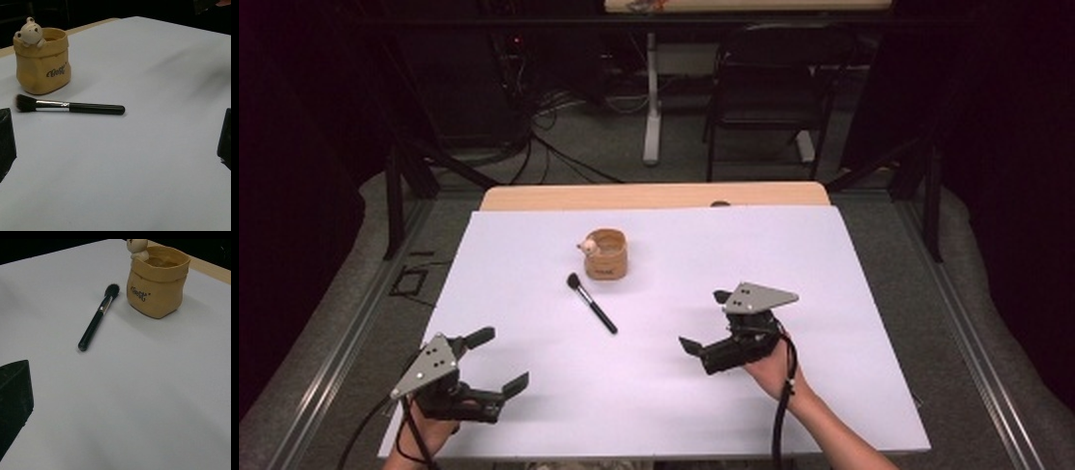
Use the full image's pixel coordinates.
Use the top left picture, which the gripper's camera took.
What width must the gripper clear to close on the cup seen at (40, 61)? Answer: 0.072 m
